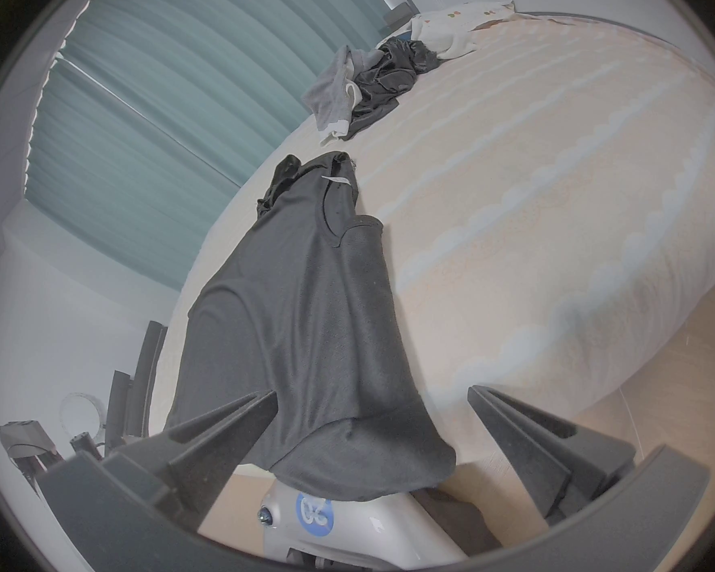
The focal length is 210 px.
[INFO] the point at 299,139 depth: 0.699m.
[INFO] the point at 178,212 depth: 1.493m.
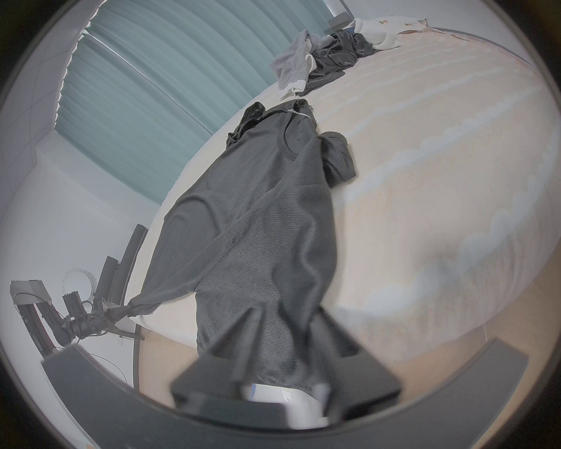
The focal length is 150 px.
[INFO] the point at 160,183 depth: 1.882m.
[INFO] the point at 389,214 depth: 0.085m.
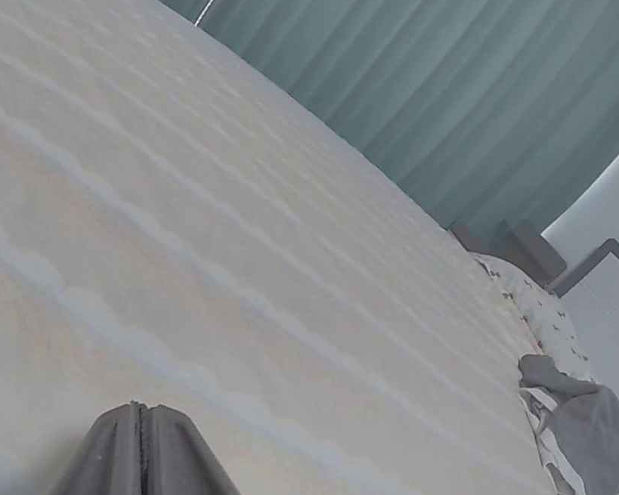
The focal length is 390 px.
[INFO] the point at 42,31 depth: 0.279m.
[INFO] the point at 292,340 depth: 0.246m.
